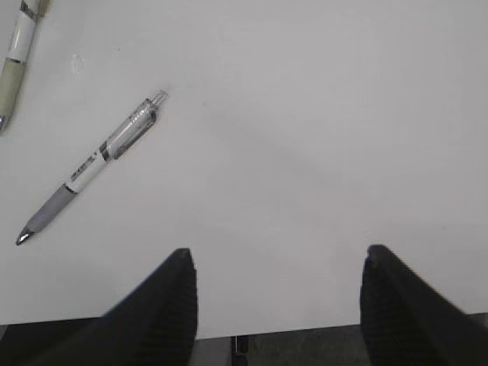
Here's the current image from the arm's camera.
Q1. Seen from the camera, to align the gripper with the pale green pen at (22,37), should I move the gripper left or right?
A: left B: right
A1. A

Q2. If the pale green pen at (22,37) were pushed to the left in the image, would it end up nearer the photo's centre?
A: yes B: no
A2. B

